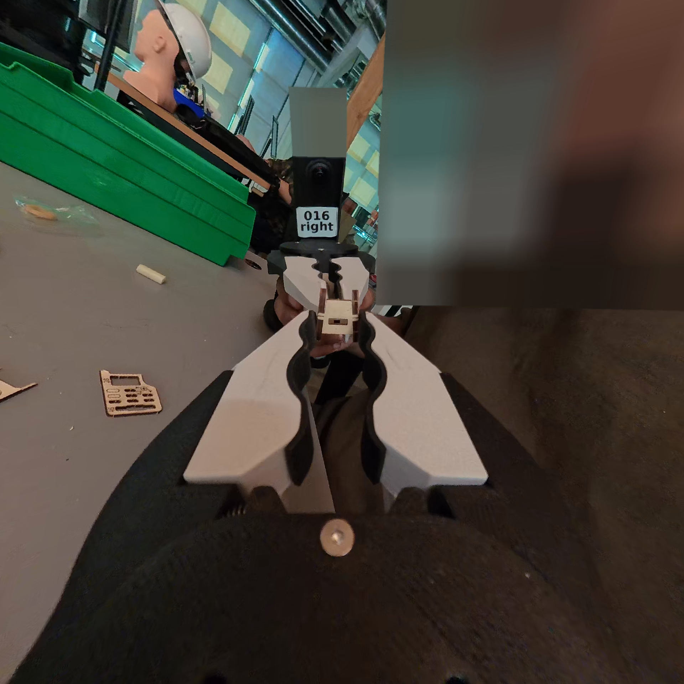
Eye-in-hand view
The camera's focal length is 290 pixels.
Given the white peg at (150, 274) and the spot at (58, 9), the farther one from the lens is the spot at (58, 9).
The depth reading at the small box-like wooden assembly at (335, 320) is 13.5 centimetres.
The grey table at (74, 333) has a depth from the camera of 19.8 centimetres.
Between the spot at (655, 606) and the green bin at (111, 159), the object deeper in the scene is the green bin at (111, 159).
